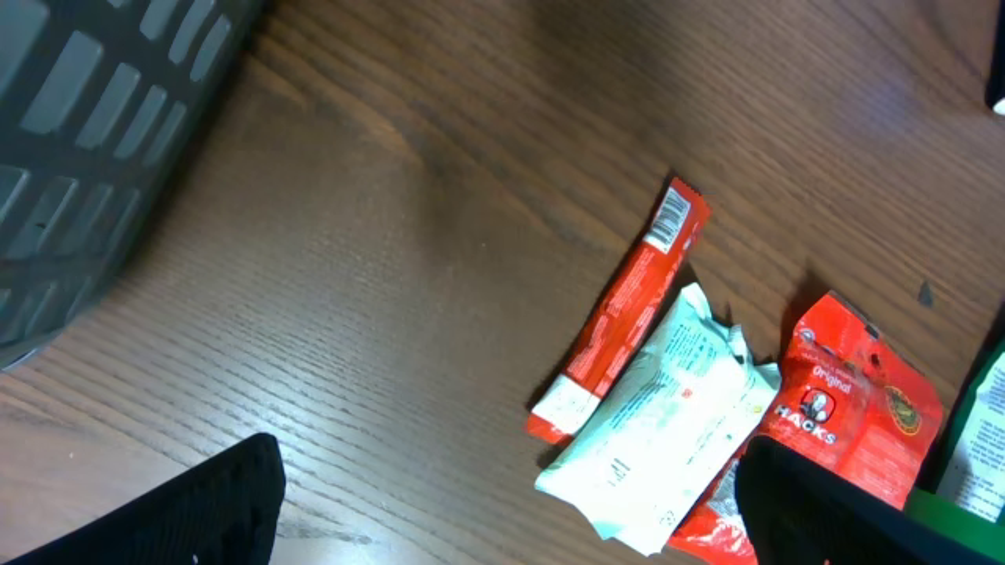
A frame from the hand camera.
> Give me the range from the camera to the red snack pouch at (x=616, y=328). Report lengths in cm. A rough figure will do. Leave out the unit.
27
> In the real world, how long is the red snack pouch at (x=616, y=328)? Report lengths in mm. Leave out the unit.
154
